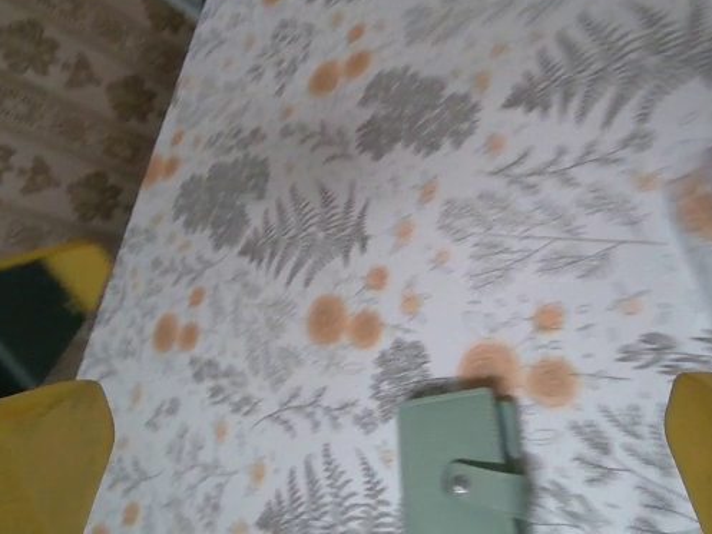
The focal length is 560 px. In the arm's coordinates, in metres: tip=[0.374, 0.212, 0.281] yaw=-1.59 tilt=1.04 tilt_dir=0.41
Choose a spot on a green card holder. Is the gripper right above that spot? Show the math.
Green card holder: pixel (462, 473)
Spot straight below the gripper: (683, 443)
Error right in the image ≈ -0.120 m
Error up in the image ≈ -0.011 m
Image right, in the arm's axes = (cos(yaw), sin(yaw)) = (cos(-1.59), sin(-1.59)) = (-0.019, -1.000)
Image up, in the arm's axes = (-sin(yaw), cos(yaw)) = (1.000, -0.019)
Move = error right · image right + error up · image up = -0.120 · (-0.019, -1.000) + (-0.011) · (1.000, -0.019) = (-0.009, 0.120) m
Goal = tip + move = (0.374, 0.212) + (-0.009, 0.120) = (0.365, 0.332) m
Distance to move = √((-0.009)² + 0.120²) = 0.120 m
Lined up (within 0.02 m)? 0.120 ≥ 0.02, so no
